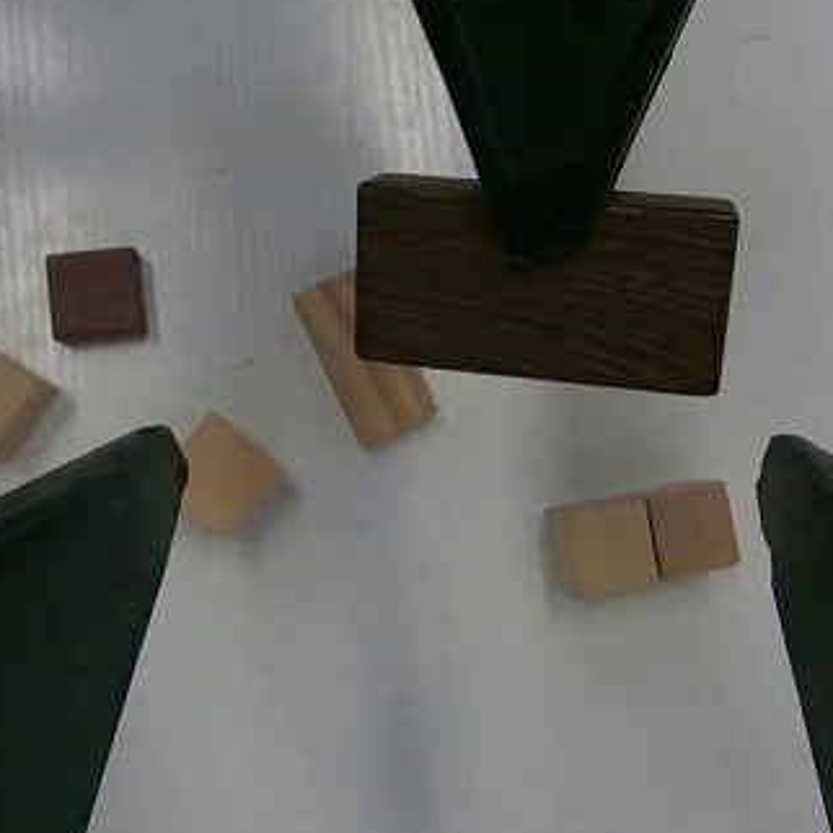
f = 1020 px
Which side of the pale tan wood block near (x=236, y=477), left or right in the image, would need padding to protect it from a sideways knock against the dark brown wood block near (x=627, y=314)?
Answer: right
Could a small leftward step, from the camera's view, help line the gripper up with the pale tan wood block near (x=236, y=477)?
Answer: yes
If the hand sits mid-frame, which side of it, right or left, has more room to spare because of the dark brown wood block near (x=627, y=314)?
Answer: left
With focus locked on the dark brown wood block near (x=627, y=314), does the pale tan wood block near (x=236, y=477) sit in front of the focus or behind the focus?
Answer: behind the focus
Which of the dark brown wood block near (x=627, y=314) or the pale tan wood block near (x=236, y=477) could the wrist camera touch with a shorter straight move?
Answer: the dark brown wood block
